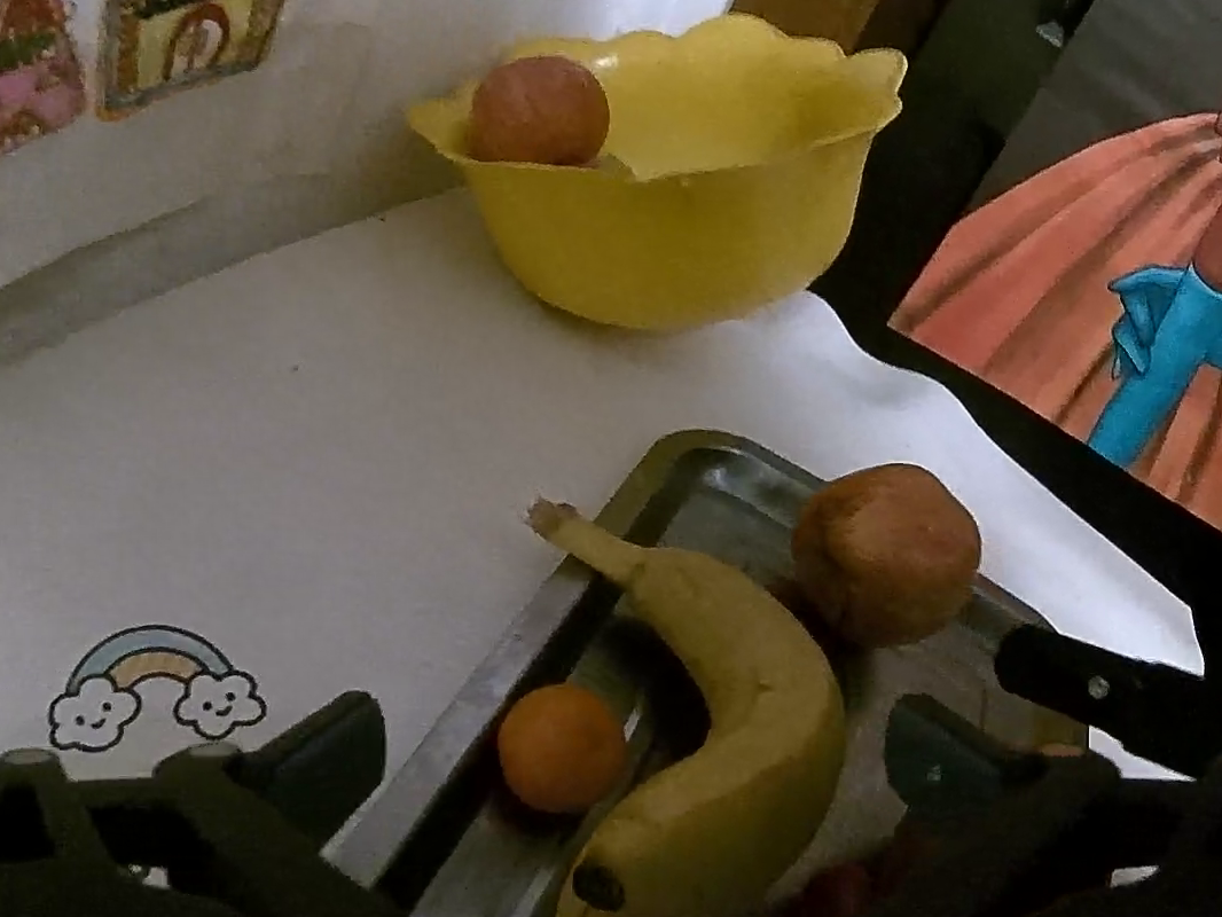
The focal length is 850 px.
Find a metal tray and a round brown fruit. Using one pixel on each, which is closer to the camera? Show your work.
Metal tray: pixel (501, 652), depth ≈ 23.0 cm
Round brown fruit: pixel (887, 557), depth ≈ 25.7 cm
Comparison: 23.0 < 25.7
Answer: metal tray
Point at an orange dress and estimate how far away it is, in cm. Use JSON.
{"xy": [1091, 252], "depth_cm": 65.3}
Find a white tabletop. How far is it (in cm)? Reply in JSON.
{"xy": [112, 483], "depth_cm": 22.5}
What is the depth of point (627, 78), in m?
0.42
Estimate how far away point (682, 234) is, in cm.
30.4
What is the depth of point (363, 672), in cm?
22.1
